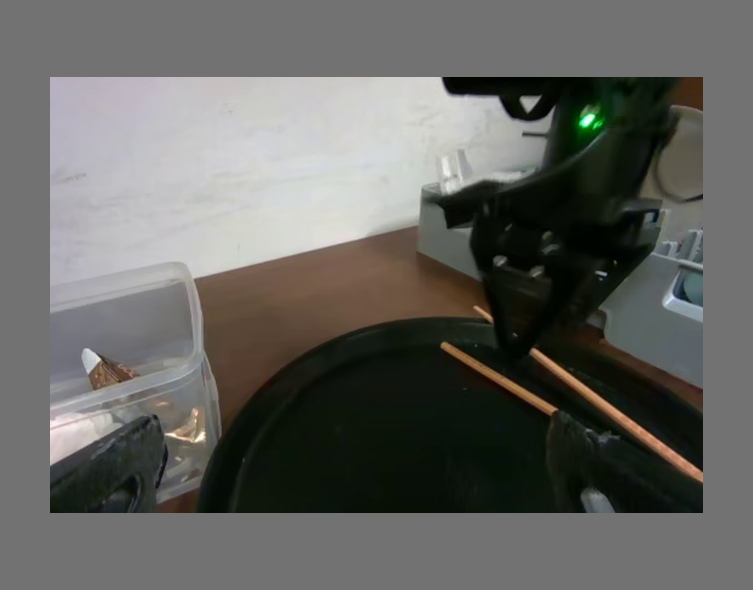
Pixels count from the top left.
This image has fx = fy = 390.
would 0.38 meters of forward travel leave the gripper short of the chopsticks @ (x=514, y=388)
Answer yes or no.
No
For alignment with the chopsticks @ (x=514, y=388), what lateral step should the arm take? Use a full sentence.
To line the gripper up with the chopsticks @ (x=514, y=388), it needs to move 0.139 meters to the right.
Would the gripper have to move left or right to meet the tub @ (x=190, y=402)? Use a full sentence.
The tub @ (x=190, y=402) is positioned to the gripper's left.
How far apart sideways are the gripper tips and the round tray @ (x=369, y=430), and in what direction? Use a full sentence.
Laterally, the round tray @ (x=369, y=430) lies away from the gripper tips by 0.010 meters to the right.
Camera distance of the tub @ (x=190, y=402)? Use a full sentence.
The camera depth at the tub @ (x=190, y=402) is 0.270 meters.
